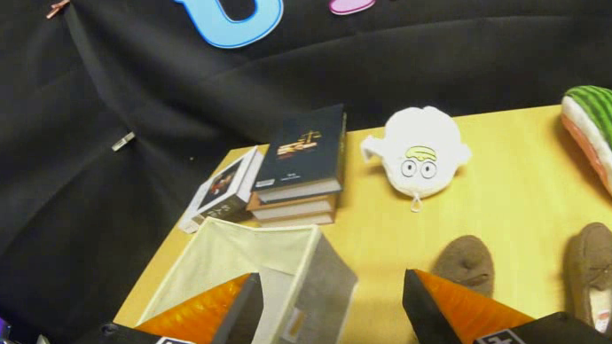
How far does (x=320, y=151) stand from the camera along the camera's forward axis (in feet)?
1.776

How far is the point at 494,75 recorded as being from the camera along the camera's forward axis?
63.6 centimetres

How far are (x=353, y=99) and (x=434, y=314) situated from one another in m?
0.777

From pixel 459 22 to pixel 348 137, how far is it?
1.539ft

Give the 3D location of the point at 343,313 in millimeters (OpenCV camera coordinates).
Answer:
(49, 235, 372)

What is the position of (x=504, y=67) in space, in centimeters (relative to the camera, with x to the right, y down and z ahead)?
(53.5, -32.4, 61.1)

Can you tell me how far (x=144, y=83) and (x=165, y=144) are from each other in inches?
11.41

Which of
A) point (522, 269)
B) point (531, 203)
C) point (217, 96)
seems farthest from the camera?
point (217, 96)

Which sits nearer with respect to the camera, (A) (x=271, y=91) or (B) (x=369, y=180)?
(B) (x=369, y=180)

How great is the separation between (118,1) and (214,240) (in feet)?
3.282

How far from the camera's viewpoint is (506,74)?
0.622 meters

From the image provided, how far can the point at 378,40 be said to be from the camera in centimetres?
66.3

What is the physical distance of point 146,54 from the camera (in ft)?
2.719

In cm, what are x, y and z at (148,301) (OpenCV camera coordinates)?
(-38.3, 35.6, 55.6)

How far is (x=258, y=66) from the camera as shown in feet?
2.617

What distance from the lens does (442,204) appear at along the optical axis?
0.474 metres

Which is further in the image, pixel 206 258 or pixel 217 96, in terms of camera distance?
pixel 217 96

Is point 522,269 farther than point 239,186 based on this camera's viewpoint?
No

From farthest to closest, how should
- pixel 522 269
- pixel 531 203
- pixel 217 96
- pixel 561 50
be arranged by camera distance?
pixel 217 96, pixel 561 50, pixel 531 203, pixel 522 269

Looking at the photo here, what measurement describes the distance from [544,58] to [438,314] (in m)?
0.864

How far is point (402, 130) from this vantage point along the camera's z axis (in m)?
0.503

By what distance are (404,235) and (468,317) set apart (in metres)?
0.391

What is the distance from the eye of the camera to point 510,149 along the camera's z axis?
1.609 ft
